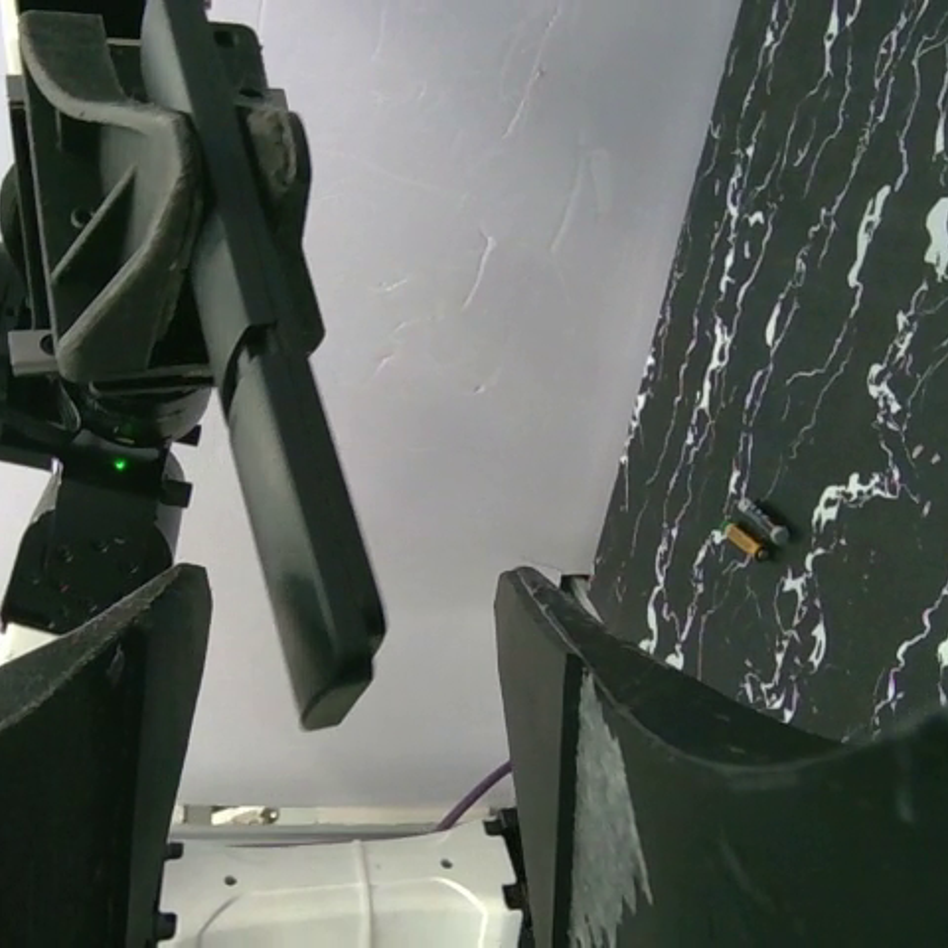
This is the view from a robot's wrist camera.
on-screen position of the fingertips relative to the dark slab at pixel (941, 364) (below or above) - Below
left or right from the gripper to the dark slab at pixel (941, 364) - Right
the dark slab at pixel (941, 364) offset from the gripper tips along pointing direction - 21.2 cm
